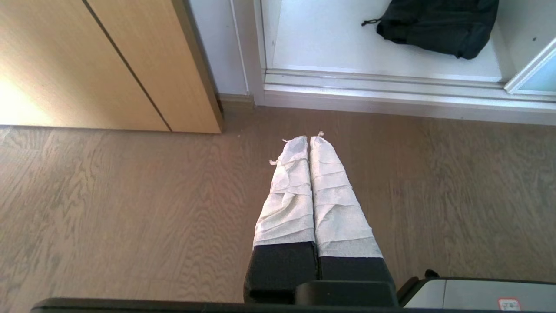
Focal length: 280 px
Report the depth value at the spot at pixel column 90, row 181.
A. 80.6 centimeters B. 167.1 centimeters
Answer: A. 80.6 centimeters
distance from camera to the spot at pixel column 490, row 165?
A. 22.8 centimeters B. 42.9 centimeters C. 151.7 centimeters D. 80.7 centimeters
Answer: D. 80.7 centimeters
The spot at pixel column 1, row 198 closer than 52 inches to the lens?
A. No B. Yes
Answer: B. Yes
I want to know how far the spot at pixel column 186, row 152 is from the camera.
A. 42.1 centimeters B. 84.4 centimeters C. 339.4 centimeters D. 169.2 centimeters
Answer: B. 84.4 centimeters
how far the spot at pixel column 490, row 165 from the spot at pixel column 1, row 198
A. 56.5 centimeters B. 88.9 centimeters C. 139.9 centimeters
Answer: C. 139.9 centimeters
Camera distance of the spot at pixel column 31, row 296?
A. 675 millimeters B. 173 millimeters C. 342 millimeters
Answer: A. 675 millimeters
